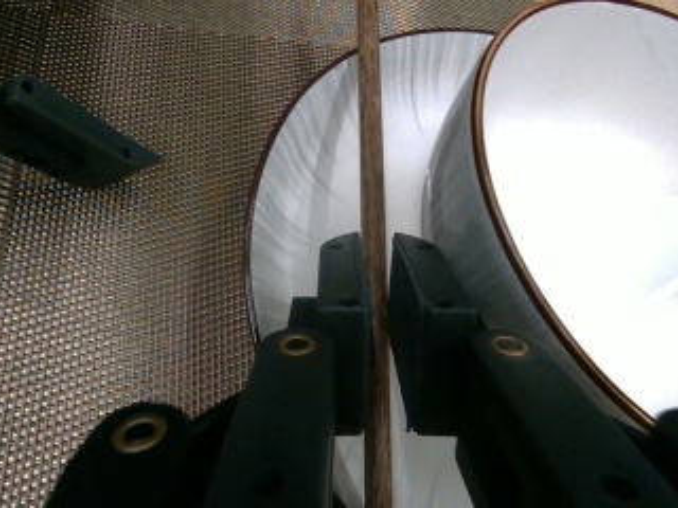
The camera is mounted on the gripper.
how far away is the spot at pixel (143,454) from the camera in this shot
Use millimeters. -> about 53 millimeters
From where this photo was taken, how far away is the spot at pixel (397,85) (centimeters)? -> about 15.8 centimeters
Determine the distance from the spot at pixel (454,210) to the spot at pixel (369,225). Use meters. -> about 0.021 meters
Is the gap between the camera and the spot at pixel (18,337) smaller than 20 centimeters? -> yep
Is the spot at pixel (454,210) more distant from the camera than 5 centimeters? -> yep
